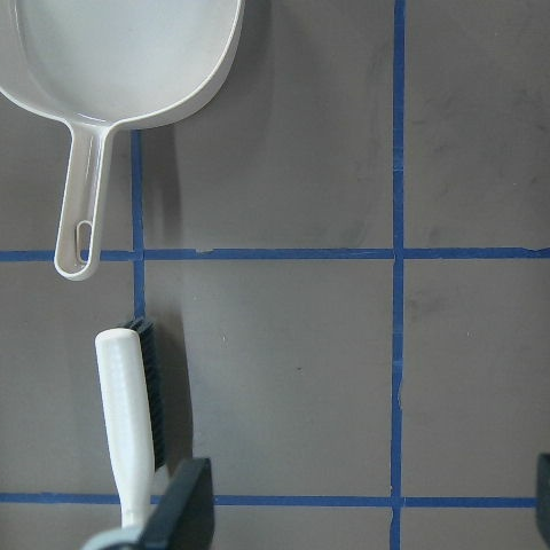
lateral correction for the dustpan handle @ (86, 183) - left
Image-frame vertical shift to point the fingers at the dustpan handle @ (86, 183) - up
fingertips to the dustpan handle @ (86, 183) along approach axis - 0.291 metres
